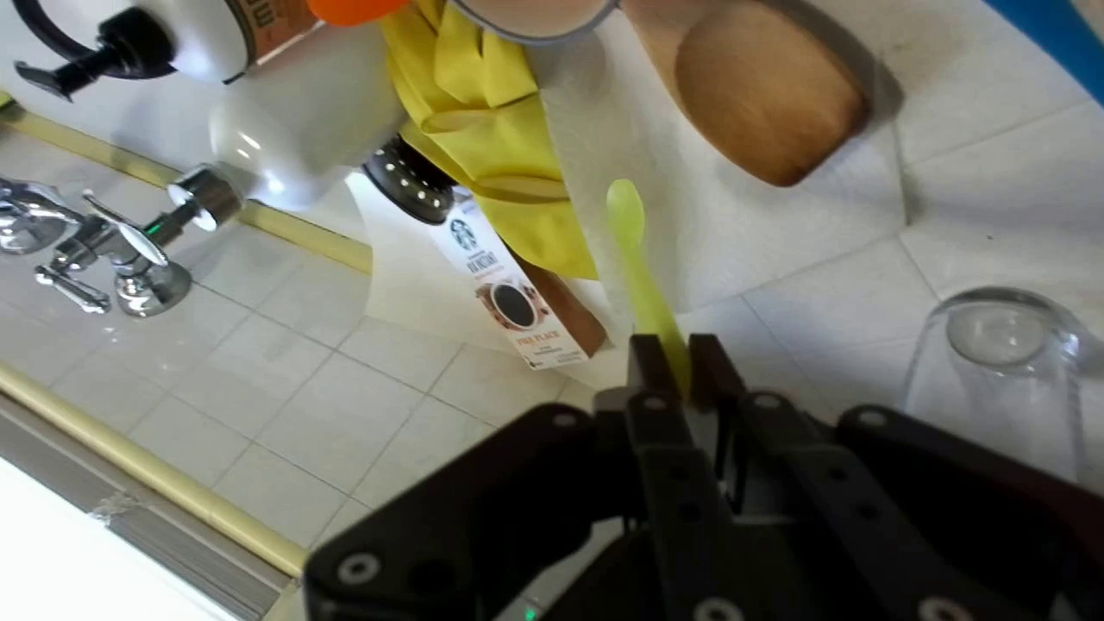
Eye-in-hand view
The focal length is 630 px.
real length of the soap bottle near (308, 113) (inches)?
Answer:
5.3 inches
